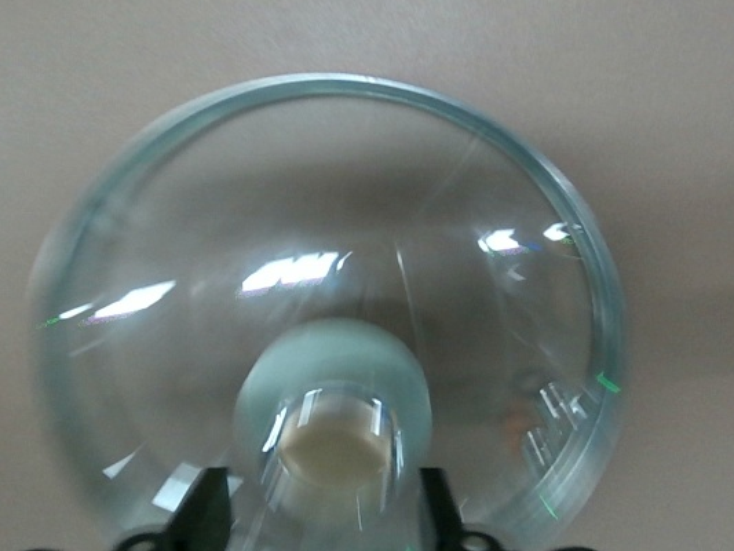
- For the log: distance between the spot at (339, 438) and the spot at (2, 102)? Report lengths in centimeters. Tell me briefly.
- Roughly 18.3 centimeters in a straight line.
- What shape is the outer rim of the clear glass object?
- The rim is round, like a circle.
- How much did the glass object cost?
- Can't tell from the photo
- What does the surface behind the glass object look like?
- Plain and beige-grey
